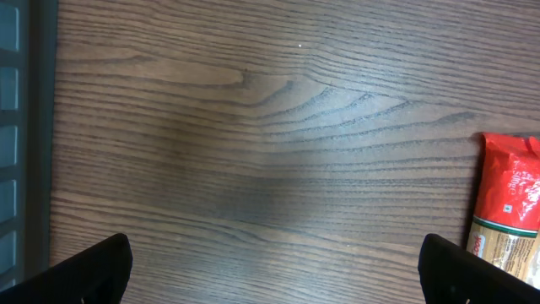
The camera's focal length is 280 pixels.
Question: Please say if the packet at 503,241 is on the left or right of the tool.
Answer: right

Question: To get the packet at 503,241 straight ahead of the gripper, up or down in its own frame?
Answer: down

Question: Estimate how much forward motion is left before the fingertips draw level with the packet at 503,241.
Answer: 8.3 cm

